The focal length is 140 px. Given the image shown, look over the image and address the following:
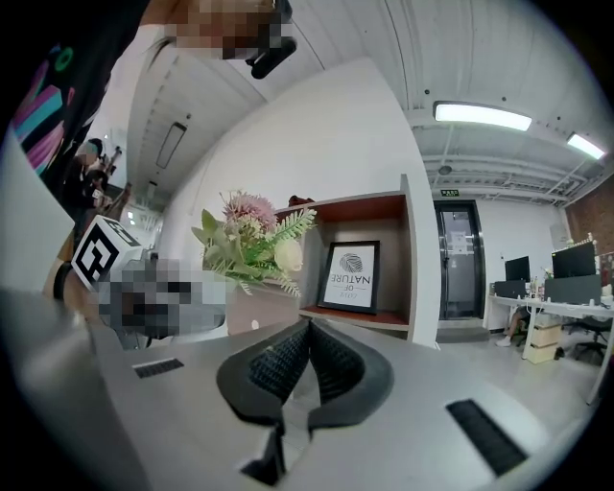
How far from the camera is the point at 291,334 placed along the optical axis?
0.084 metres

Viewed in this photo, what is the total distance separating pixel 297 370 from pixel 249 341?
0.144ft

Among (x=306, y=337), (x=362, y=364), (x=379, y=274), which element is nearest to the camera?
(x=362, y=364)

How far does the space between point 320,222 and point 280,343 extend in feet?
1.304

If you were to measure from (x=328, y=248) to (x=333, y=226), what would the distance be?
0.074 meters

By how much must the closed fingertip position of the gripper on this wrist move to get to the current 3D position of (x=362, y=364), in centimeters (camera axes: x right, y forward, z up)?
(3.2, -5.1, -0.4)

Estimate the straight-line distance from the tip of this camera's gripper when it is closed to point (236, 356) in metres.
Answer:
0.057

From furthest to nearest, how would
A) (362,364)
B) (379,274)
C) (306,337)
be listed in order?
(379,274) → (306,337) → (362,364)

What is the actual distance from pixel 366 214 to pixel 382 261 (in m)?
0.141

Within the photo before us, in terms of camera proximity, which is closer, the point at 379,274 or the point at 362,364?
the point at 362,364

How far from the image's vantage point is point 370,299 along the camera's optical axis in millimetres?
339

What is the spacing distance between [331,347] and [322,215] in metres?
0.386

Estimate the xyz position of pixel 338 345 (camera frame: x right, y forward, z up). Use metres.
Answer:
(0.017, 0.073, -0.058)

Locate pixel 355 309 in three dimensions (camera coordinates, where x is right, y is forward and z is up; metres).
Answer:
(0.118, 0.344, -0.164)

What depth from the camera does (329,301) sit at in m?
0.383

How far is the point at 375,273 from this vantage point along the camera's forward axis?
36.2 cm

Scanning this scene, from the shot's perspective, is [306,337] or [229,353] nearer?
[229,353]

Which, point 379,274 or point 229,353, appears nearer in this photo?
point 229,353

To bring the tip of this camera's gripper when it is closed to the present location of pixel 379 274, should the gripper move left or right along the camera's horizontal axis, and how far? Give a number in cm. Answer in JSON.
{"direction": "right", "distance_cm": 19.4}

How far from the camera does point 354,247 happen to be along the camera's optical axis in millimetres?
410

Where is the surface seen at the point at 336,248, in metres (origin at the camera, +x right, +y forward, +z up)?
(0.081, 0.432, -0.010)

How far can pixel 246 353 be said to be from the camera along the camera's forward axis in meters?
0.061

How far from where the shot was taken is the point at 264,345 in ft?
0.224

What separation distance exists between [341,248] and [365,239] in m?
0.078

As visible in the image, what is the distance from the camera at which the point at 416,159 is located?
421 mm

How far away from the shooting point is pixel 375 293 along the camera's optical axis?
34.2cm
